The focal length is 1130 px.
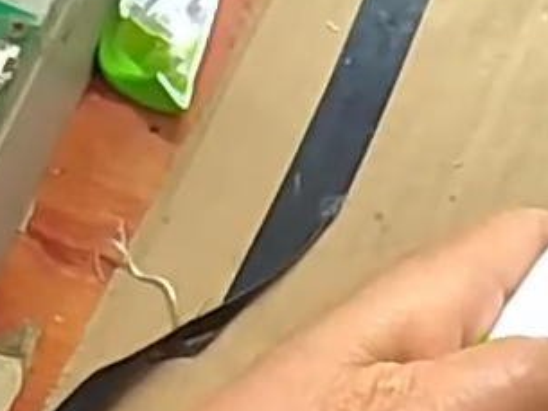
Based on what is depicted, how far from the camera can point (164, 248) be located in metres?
0.303

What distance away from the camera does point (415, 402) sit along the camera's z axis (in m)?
0.229

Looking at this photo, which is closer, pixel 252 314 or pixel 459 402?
pixel 459 402

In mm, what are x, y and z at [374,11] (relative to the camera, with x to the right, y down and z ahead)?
(28, -54, 312)

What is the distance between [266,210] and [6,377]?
81mm

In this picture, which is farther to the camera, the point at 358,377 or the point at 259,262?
the point at 259,262

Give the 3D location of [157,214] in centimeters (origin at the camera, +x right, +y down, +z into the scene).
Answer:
(-3.1, 0.2, 30.6)

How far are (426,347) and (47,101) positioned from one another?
0.119m

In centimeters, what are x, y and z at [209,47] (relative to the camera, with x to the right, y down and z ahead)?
(-1.8, -4.4, 31.6)

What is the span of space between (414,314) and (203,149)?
0.089m

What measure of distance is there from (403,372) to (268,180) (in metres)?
0.085

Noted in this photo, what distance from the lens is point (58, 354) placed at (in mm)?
301

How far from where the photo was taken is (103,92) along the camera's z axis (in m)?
0.318

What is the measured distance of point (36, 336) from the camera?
11.89 inches

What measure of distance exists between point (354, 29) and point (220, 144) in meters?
0.049

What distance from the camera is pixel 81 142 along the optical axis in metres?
0.316

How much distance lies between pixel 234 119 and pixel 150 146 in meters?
0.025

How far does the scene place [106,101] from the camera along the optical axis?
0.317 meters

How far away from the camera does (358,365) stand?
235mm

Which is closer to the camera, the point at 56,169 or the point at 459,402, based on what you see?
the point at 459,402

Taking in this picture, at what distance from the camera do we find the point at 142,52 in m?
0.310
